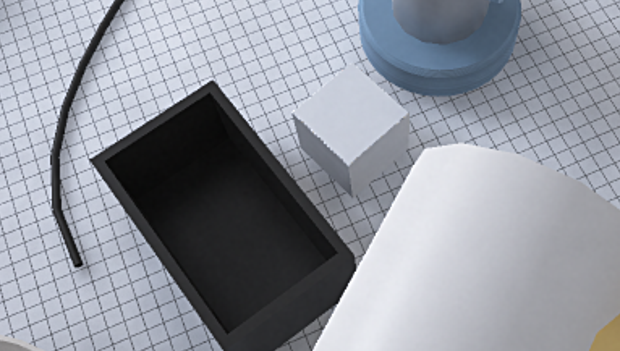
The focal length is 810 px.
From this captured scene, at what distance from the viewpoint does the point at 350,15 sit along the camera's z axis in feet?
2.075

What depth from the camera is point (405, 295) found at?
0.763ft

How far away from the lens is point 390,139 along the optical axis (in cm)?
54.2

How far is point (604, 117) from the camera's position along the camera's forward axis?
576 mm

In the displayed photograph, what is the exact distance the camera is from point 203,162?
1.935ft
